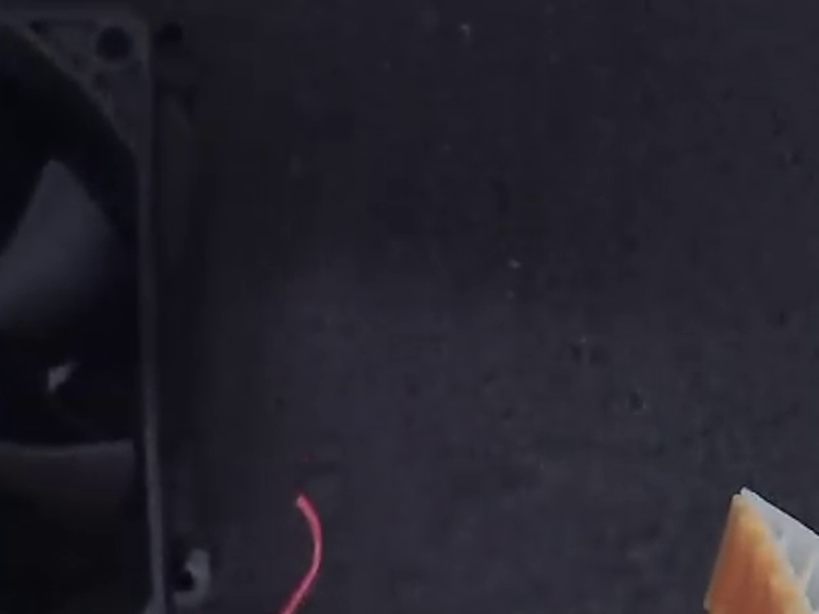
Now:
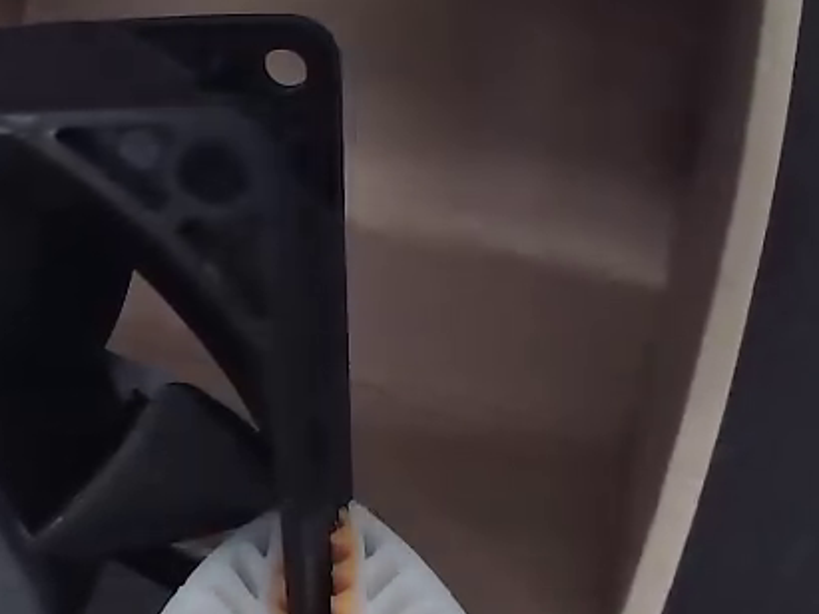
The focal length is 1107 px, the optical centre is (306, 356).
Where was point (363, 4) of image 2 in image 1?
out of view
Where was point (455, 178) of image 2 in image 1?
out of view
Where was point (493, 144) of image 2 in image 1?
out of view
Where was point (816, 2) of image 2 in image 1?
out of view
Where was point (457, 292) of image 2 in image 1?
out of view
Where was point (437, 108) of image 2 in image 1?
out of view
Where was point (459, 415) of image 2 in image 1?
out of view
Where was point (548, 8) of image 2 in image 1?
out of view
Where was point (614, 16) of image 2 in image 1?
out of view
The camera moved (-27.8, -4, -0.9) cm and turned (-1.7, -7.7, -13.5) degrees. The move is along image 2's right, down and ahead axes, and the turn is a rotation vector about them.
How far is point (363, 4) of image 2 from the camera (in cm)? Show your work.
Match in image 1: out of view, so can't triangulate
Estimated depth ≈ 23.3 cm
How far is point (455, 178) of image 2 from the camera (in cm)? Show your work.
Match in image 1: out of view, so can't triangulate
Estimated depth ≈ 23.7 cm
